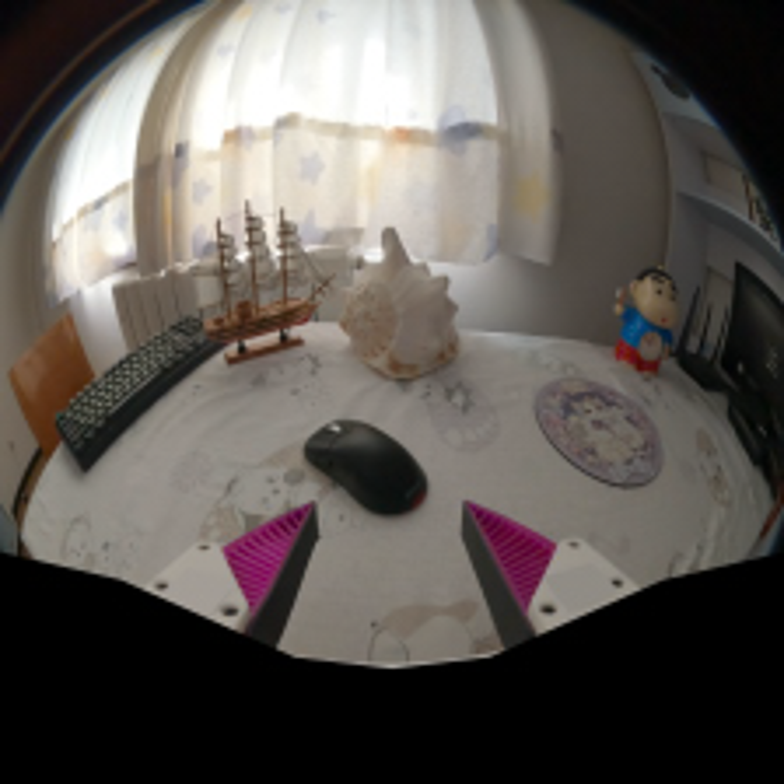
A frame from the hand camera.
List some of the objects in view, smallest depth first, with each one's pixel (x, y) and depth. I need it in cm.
- black computer mouse: [365, 463]; 25.5 cm
- round mouse pad: [600, 428]; 33.8 cm
- white conch shell: [400, 320]; 39.1 cm
- wooden model ship: [243, 320]; 39.9 cm
- white radiator: [145, 306]; 67.8 cm

